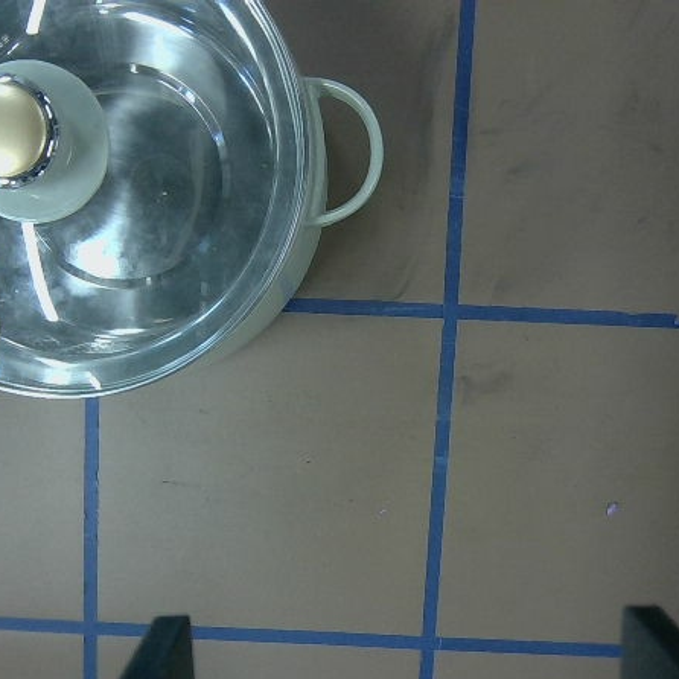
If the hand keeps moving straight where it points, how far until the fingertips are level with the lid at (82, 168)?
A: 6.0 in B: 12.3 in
A
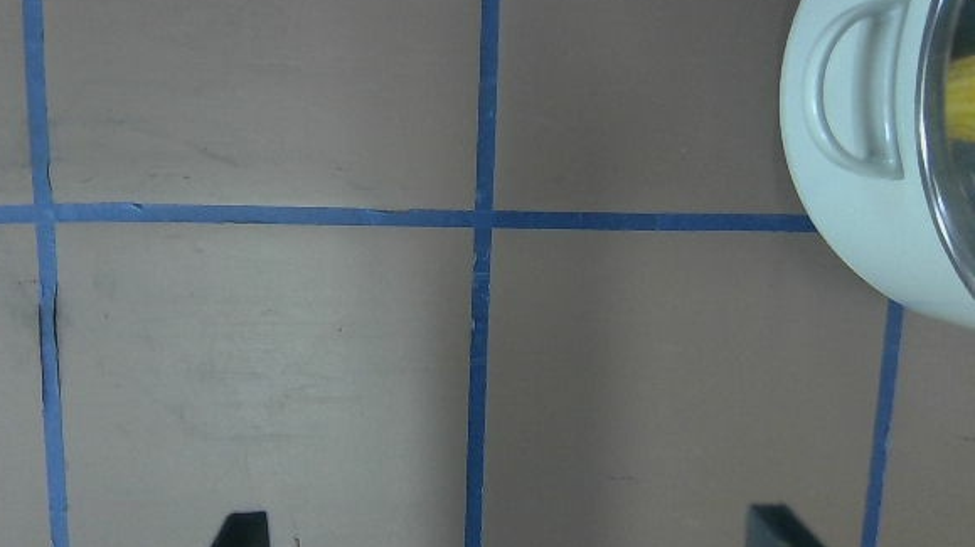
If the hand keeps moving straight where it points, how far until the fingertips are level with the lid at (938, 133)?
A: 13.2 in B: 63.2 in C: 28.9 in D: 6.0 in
D
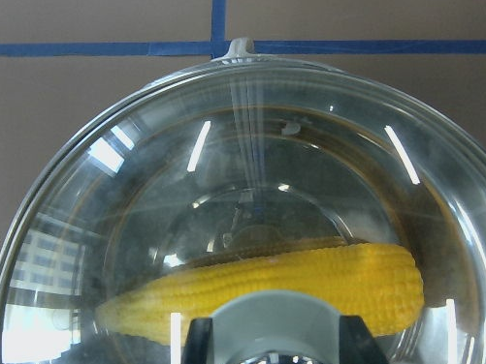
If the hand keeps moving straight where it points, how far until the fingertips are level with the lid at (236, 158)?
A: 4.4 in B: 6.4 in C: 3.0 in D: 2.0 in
A
